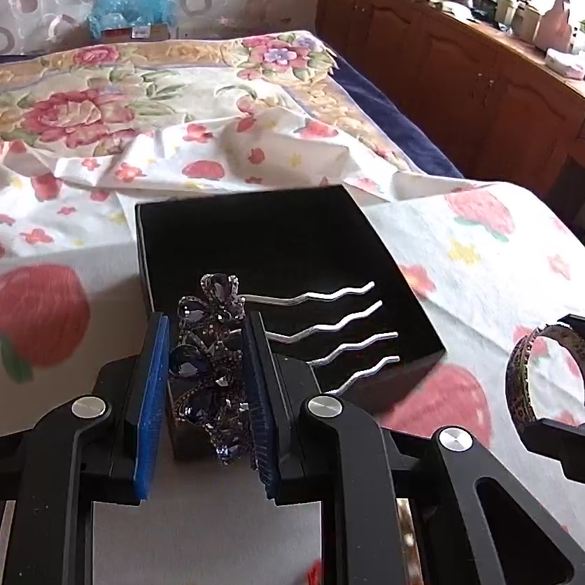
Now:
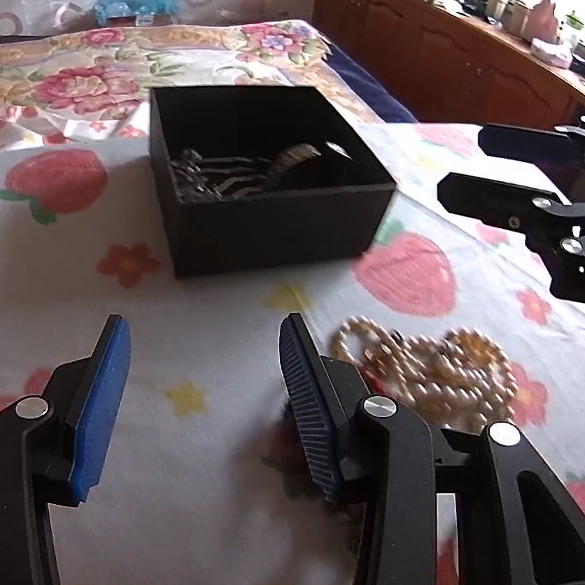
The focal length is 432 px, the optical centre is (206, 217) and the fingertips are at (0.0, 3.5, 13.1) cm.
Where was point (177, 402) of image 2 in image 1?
out of view
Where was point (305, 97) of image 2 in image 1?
[330, 199]
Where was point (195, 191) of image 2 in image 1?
[191, 360]
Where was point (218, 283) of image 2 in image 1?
[222, 471]
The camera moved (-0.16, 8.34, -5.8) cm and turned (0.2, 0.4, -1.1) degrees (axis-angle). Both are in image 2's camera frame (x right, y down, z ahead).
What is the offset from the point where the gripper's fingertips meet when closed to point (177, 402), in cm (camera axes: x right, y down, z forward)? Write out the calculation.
Same point in image 1: out of view, so can't triangulate
Depth ~ 18.5 cm
Right of the camera ~ -1.3 cm
Down from the camera ~ 8.5 cm
From the fingertips = (right, down, depth) - fingertips = (-1.3, 8.5, 18.5) - (0.0, 3.5, 13.1) = (-1.3, 5.0, 5.4) cm
Is that point where the fingertips would close? no
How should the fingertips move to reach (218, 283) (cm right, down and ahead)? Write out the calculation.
Same point in image 1: (222, 471)
Lens distortion: too large to triangulate
Depth ~ 24.0 cm
Right of the camera = (x - centre x) * depth / focal length = (218 - 206) * 24.0 / 432 = 0.7 cm
Down from the camera = (y - centre y) * depth / focal length = (283 - 217) * 24.0 / 432 = 3.7 cm
From the fingertips = (right, down, depth) - fingertips = (0.7, 3.7, 24.0) - (0.0, 3.5, 13.1) = (0.7, 0.2, 10.9) cm
Is that point where the fingertips would close? no
